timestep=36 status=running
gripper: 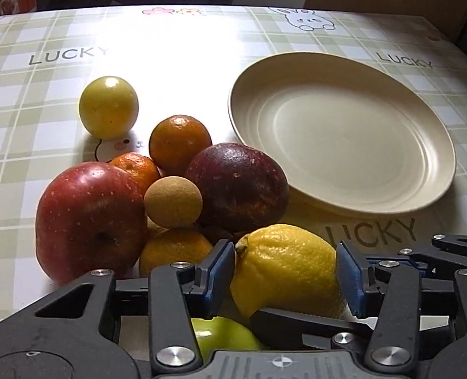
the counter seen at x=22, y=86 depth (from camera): 29.3 cm
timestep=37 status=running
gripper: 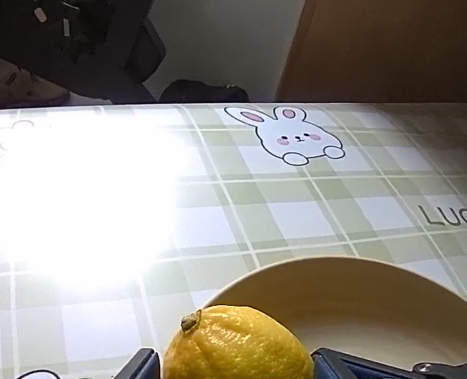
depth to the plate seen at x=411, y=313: 24.2 cm
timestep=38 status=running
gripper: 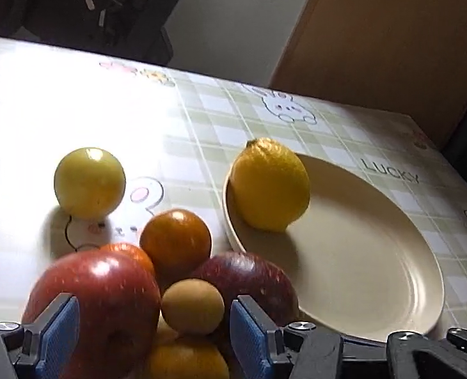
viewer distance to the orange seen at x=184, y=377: 19.9 cm
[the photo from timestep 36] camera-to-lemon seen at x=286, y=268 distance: 15.0 cm
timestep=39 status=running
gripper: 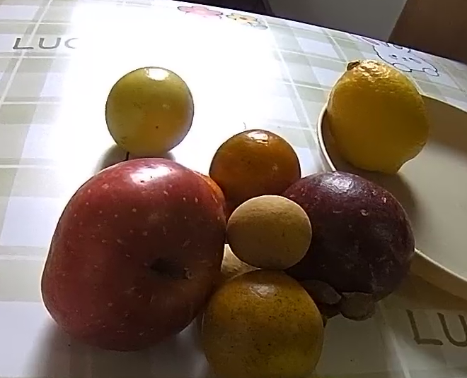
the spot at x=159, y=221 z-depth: 16.1 cm
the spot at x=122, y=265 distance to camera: 15.6 cm
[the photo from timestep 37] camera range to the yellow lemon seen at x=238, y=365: 14.1 cm
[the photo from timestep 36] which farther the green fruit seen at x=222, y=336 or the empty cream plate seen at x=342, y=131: The empty cream plate
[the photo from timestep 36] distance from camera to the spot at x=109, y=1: 105.0 cm
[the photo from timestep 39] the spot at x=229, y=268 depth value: 18.3 cm
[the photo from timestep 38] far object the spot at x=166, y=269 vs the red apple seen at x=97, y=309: The spot at x=166, y=269
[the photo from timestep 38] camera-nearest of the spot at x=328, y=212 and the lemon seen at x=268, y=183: The lemon seen at x=268, y=183
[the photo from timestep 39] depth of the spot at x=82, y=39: 37.1 cm
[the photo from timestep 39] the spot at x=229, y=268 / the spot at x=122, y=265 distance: 4.2 cm
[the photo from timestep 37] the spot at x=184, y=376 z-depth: 14.5 cm
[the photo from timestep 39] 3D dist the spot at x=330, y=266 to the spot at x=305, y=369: 4.0 cm
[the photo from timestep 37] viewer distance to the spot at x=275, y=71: 129.6 cm
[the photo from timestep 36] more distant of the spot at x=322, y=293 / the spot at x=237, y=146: The spot at x=237, y=146
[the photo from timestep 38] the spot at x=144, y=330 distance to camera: 20.1 cm
